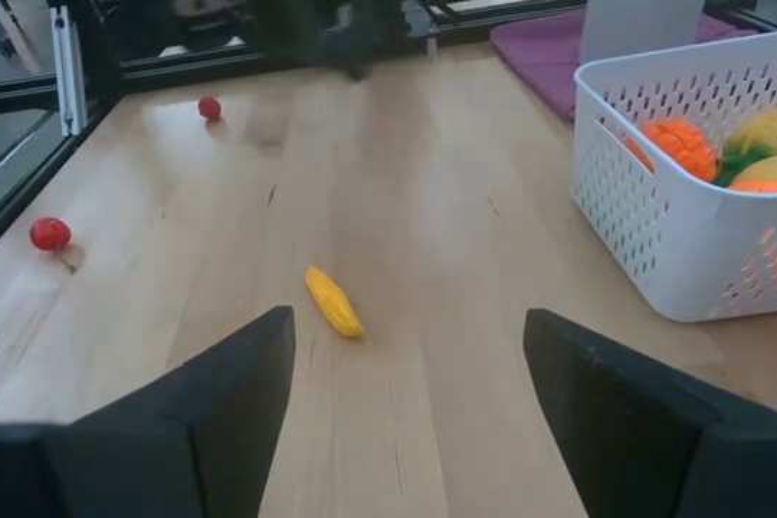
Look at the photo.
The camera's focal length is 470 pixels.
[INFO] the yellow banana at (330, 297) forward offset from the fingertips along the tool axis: 14.7 centimeters
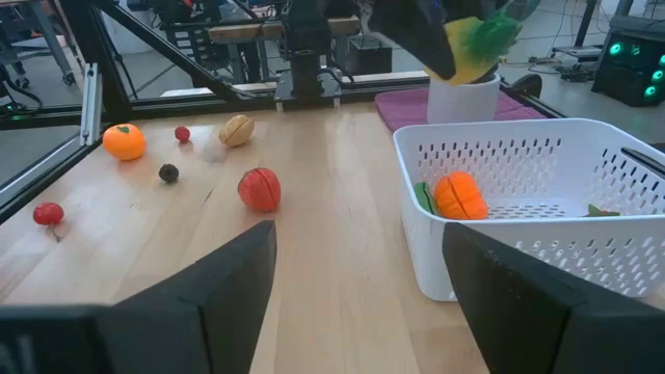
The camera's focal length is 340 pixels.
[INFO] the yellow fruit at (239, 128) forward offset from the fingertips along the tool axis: 40.5 centimeters
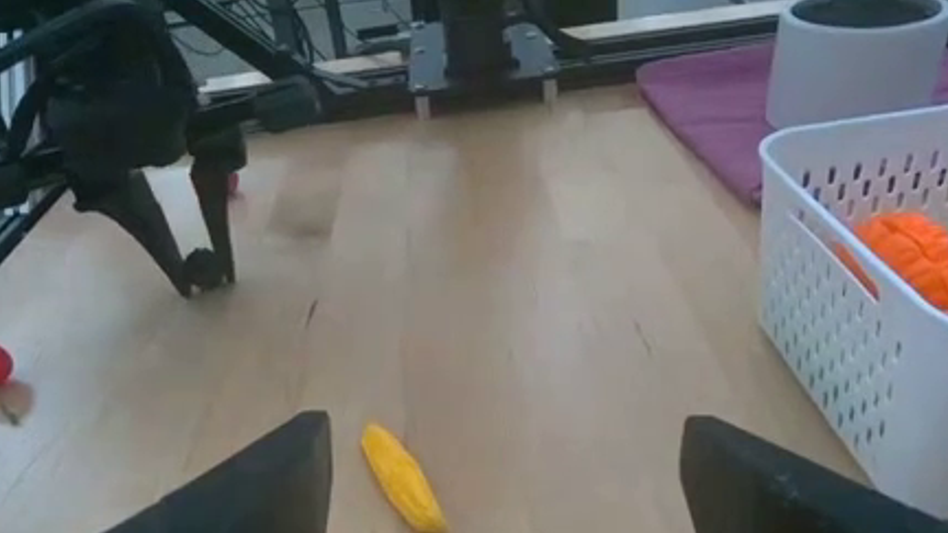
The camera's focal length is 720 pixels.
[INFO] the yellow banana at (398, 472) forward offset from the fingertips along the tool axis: 14.2 centimeters
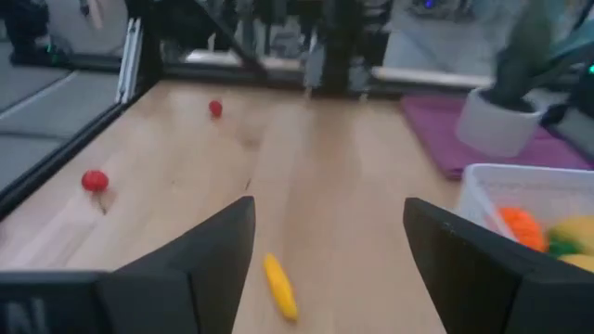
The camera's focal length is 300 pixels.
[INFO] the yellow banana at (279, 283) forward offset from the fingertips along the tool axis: 10.6 centimeters
